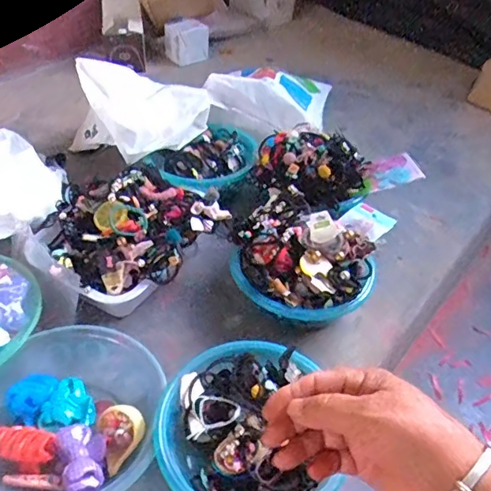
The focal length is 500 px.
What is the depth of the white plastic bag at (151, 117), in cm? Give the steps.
Endpoints: (75, 68), (210, 106)
Real size ≈ 27.5 cm
Size in pixels = √((210 − 75)² + (106 − 68)²) = 140 px
Depth = focal length × real size ÷ size in pixels = 500 × 27.5 ÷ 140 = 98.2 cm
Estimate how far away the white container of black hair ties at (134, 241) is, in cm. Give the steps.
Endpoints: (81, 295), (216, 189)
Real size ≈ 27.8 cm
Size in pixels = √((216 − 81)² + (295 − 189)²) = 172 px
Depth = focal length × real size ÷ size in pixels = 500 × 27.8 ÷ 172 = 80.8 cm
